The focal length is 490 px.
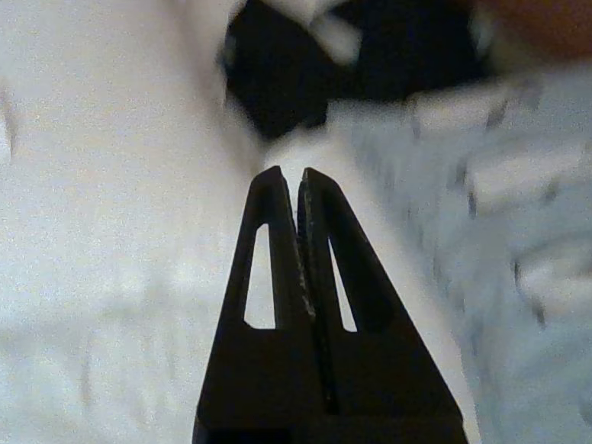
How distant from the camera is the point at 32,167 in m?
0.546

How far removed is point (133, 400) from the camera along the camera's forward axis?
0.522 metres

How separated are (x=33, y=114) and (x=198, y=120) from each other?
0.203 meters

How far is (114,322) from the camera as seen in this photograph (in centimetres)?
57.8

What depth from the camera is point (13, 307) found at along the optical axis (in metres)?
0.533

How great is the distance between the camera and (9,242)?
0.526 m

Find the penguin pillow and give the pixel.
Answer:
[573, 232]

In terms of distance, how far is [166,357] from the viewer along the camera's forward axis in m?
0.557

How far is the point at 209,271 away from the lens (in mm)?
595

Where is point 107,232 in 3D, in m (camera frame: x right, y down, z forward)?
(-0.216, 0.011, 0.550)

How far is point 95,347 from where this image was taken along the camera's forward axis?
560 mm

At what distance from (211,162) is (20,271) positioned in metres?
0.256

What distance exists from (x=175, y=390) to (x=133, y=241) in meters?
0.173

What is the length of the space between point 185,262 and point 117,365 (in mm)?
137

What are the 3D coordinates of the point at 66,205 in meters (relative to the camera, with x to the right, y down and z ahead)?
(-0.262, -0.019, 0.542)
